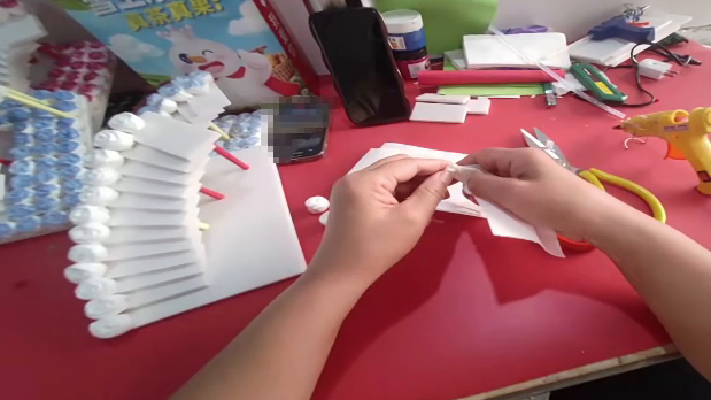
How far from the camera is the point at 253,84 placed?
507 millimetres

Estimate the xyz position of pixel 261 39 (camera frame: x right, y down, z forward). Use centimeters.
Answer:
(-10.3, -24.7, 45.3)

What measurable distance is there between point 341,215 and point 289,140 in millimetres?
277

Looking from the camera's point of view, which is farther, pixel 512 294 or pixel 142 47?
pixel 142 47

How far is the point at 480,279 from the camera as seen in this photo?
0.905ft

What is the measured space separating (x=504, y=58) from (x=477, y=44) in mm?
54

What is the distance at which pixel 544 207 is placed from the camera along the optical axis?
20.2 centimetres

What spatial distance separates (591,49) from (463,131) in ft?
0.97

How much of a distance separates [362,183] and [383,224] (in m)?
0.04

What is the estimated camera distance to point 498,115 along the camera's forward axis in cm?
42.2

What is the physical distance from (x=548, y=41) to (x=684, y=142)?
0.33m

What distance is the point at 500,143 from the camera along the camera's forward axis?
0.37 m

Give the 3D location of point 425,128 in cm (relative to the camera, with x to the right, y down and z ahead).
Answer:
(8.5, -11.9, 43.9)

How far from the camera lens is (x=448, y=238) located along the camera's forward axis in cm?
31.6

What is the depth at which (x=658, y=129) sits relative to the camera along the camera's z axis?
265mm

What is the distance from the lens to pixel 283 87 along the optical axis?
51.4 centimetres

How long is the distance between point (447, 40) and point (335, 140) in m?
0.30

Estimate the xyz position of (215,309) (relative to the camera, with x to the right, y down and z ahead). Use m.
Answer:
(-0.105, 0.116, 0.353)

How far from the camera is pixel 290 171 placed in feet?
1.42
